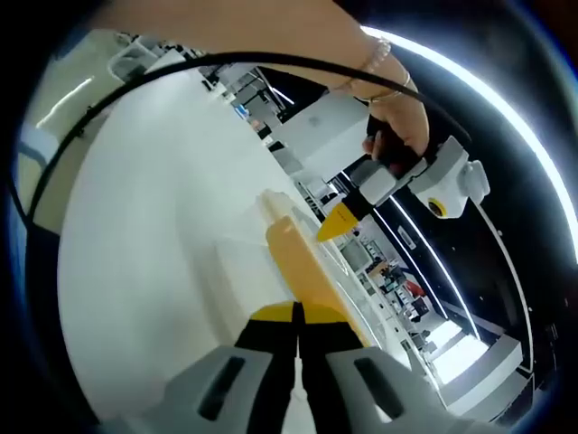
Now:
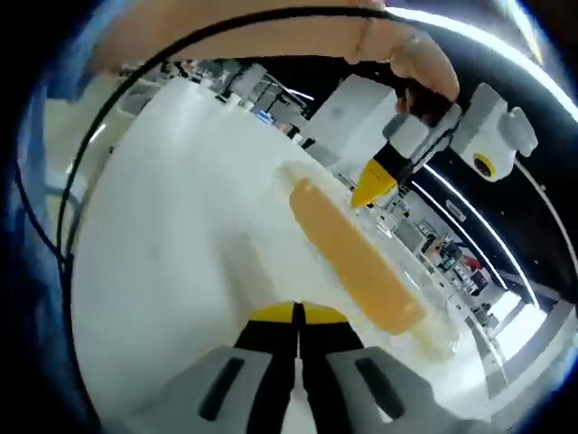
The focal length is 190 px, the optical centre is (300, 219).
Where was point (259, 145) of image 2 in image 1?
[226, 135]
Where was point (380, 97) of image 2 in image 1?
[359, 115]
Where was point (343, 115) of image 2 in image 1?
[319, 124]
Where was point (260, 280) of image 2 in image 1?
[192, 264]
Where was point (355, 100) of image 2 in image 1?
[333, 114]
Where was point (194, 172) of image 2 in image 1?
[156, 148]
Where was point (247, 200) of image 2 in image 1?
[197, 186]
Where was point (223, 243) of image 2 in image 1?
[166, 222]
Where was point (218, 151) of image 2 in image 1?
[184, 132]
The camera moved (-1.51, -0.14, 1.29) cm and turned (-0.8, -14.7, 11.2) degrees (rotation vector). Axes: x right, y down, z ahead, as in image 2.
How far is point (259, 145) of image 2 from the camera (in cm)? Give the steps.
Match in image 1: (226, 135)
Lens distortion: too large to triangulate
Depth by eye ≈ 75.6 cm
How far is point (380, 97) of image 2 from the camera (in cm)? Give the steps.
Match in image 1: (359, 115)
Lens distortion: too large to triangulate
Depth by eye ≈ 260.3 cm
